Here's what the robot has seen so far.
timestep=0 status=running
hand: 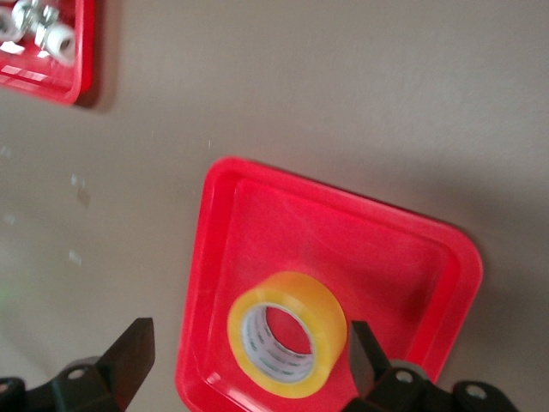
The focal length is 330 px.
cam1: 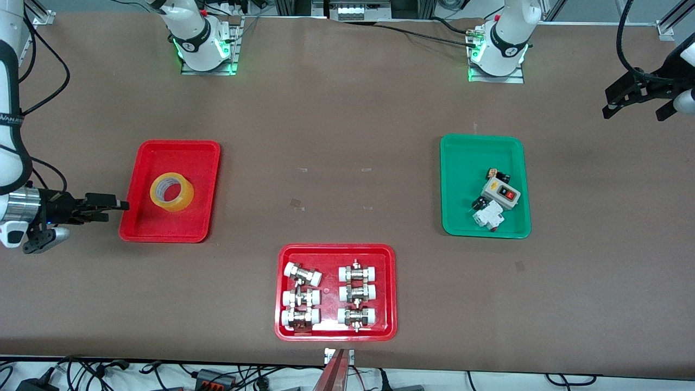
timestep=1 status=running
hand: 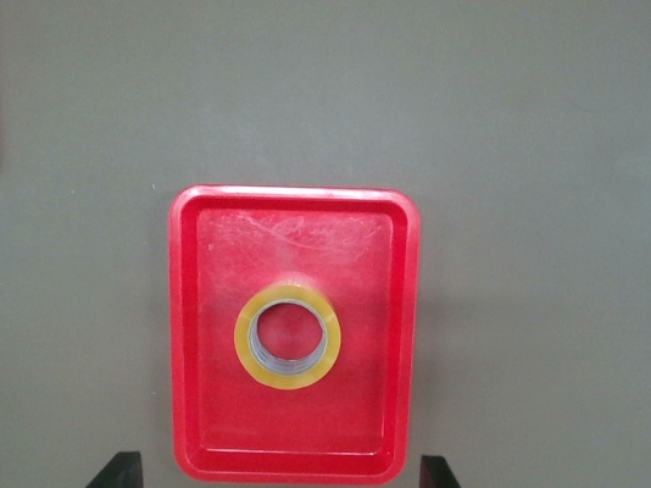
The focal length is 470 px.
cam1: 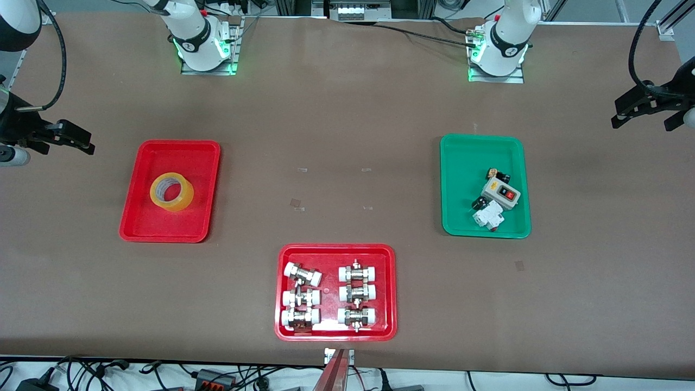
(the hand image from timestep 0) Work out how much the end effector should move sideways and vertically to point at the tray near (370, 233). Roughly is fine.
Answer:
right 98 mm, up 20 mm
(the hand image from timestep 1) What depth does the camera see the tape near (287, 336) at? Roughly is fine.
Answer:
542 mm
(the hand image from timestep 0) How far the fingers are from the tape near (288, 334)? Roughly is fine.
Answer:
220 mm
